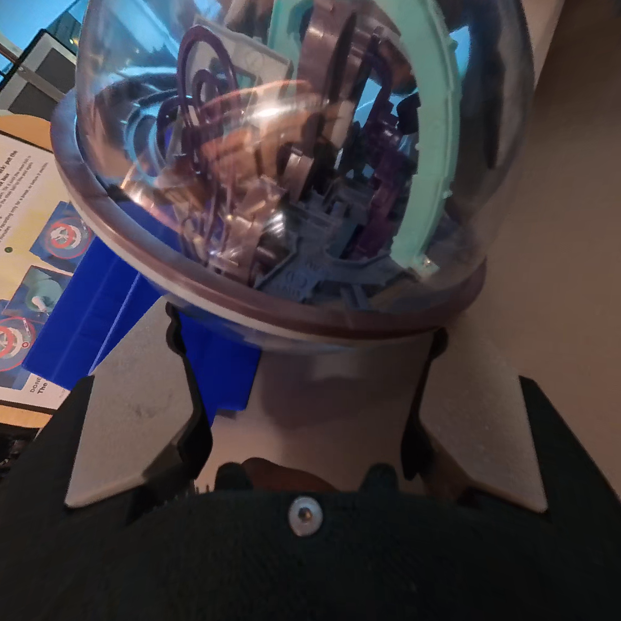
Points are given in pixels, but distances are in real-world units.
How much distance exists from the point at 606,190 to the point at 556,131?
0.05 metres

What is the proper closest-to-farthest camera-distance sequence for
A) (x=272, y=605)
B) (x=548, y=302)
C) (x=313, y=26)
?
1. (x=272, y=605)
2. (x=313, y=26)
3. (x=548, y=302)

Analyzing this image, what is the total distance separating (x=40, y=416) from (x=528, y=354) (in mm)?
402

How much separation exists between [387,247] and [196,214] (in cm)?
4.6

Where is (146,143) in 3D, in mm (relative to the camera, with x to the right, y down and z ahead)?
(-40, -41, 71)

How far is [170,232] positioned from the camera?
0.07 metres

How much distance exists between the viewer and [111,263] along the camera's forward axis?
0.32 meters

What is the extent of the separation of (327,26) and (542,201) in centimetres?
13.4

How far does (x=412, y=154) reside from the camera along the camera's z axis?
68mm

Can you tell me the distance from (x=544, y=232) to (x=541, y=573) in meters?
0.14

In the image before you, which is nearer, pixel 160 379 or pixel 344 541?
pixel 344 541

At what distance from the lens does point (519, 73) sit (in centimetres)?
7.7

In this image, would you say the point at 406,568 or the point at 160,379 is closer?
the point at 406,568

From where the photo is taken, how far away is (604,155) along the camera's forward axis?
133 millimetres

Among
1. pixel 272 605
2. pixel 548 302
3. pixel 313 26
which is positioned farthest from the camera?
pixel 548 302

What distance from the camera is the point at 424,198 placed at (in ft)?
0.22

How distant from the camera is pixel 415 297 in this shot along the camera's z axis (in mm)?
74

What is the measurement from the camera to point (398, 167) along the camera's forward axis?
2.69 inches

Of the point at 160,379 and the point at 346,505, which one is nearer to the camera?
the point at 346,505

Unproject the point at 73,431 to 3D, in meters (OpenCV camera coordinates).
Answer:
(-0.055, 0.028, 0.067)

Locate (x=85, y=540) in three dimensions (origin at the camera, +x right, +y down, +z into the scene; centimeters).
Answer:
(-3.9, 4.0, 4.9)

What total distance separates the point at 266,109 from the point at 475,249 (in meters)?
0.07

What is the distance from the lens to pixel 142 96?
0.07 metres
